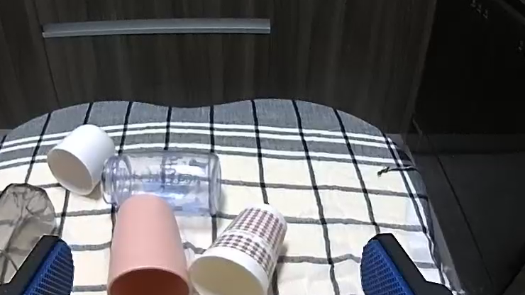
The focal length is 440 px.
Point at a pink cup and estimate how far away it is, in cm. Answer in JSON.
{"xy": [133, 291], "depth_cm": 37.3}
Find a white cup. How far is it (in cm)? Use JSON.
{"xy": [77, 160], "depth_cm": 46.9}
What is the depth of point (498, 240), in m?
0.65
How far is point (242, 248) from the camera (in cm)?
35.8
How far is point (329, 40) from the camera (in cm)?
104.2
